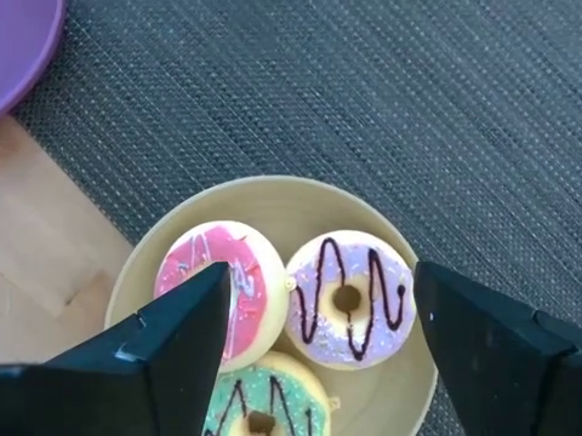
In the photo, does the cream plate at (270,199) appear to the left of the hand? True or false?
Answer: true
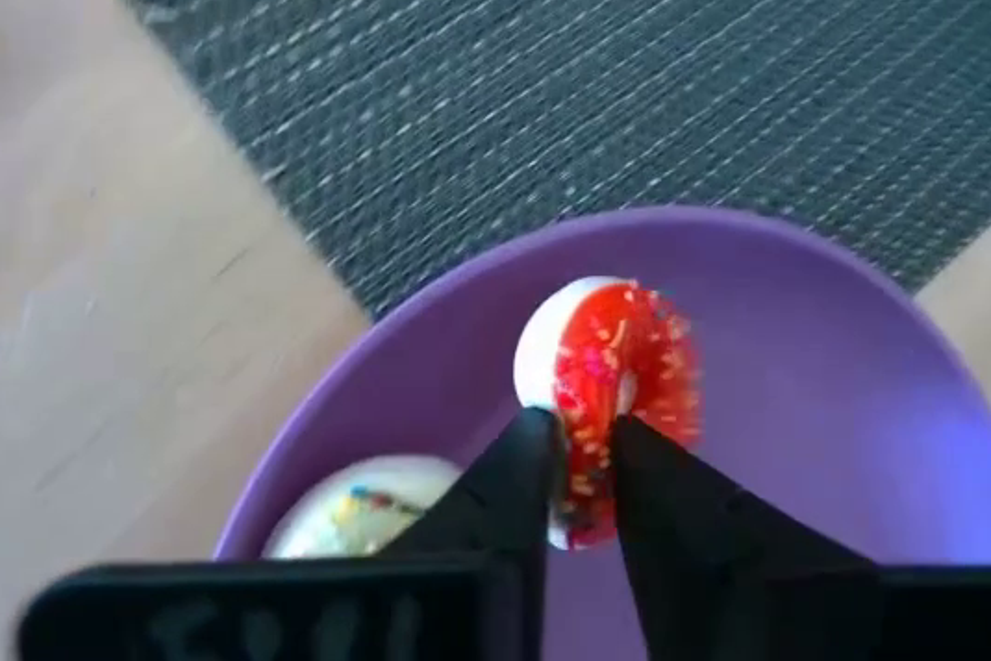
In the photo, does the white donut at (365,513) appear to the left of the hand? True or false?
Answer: true
